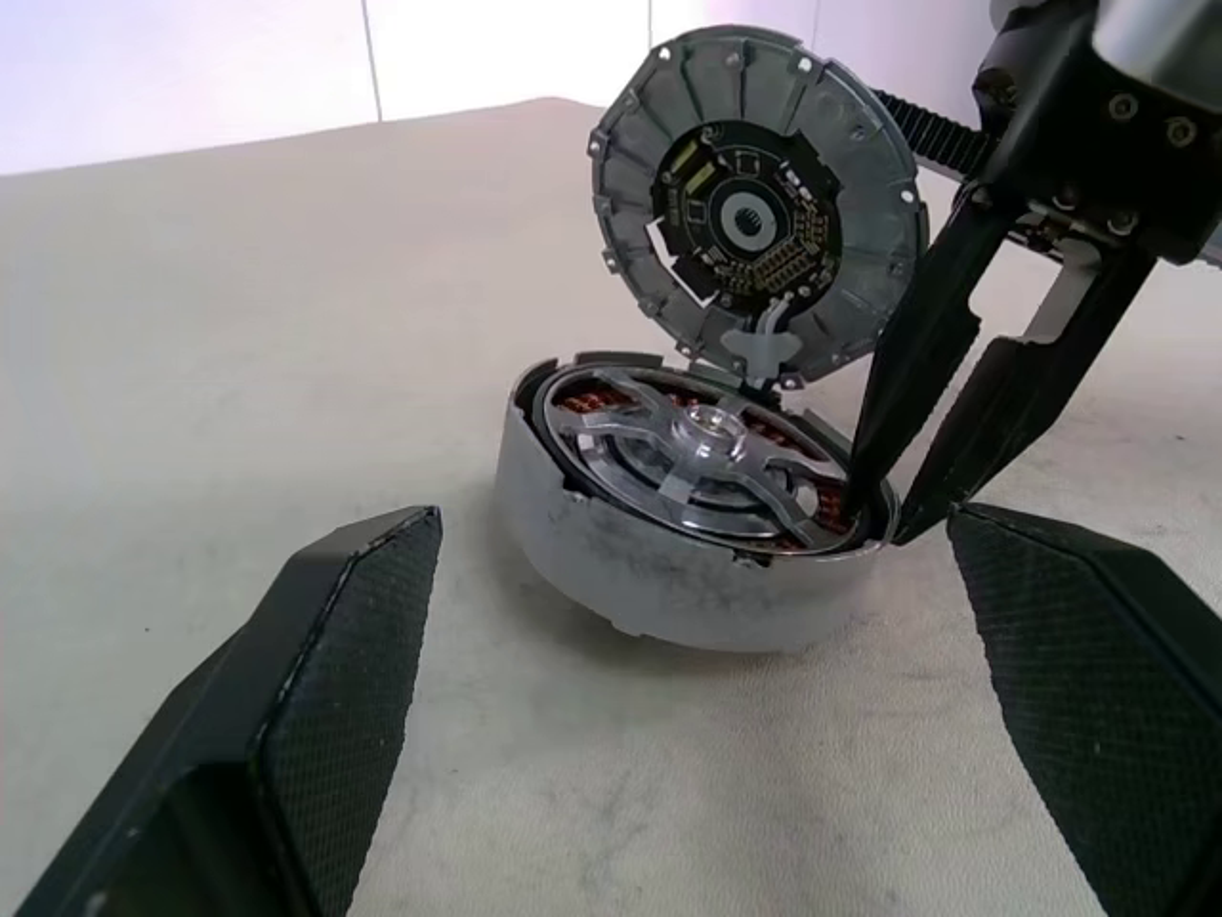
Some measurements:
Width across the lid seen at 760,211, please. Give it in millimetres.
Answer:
74 millimetres
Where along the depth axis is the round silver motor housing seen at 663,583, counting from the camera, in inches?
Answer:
5.4 inches
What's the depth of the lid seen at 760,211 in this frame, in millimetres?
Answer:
158 millimetres
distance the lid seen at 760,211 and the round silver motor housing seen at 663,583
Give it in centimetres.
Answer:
8.1 centimetres
